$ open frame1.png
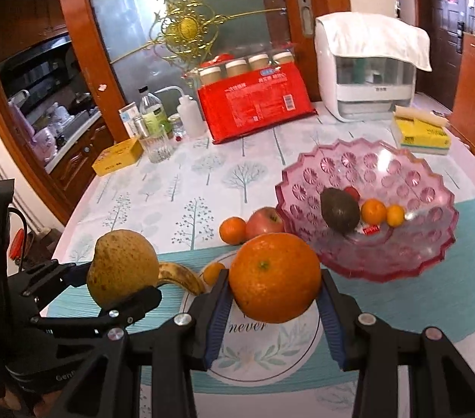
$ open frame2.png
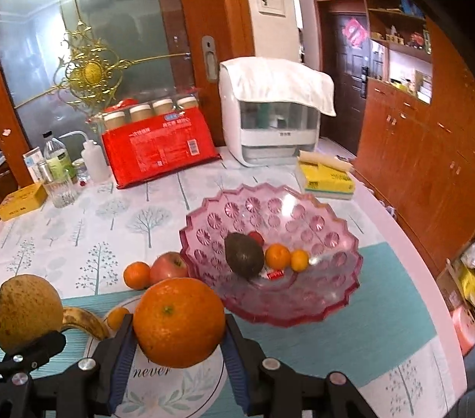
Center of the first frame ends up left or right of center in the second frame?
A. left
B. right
A

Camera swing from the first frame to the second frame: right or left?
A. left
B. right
B

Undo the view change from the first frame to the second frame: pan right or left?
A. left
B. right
A

